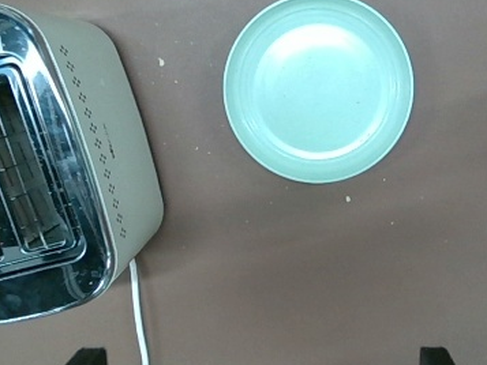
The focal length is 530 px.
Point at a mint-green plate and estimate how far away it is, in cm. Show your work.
Location: (318, 87)
Edges: (223, 88), (414, 88)
Size in the image = 414 − 223 = 191 px
Actual size ≈ 19.9 cm
Depth = focal length × actual size / size in the image = 530 × 19.9 / 191 = 55.2 cm
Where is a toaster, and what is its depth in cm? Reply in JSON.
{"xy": [111, 140], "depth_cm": 46.5}
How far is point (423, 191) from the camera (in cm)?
59.3
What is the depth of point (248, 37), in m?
0.544
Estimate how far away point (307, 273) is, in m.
0.609
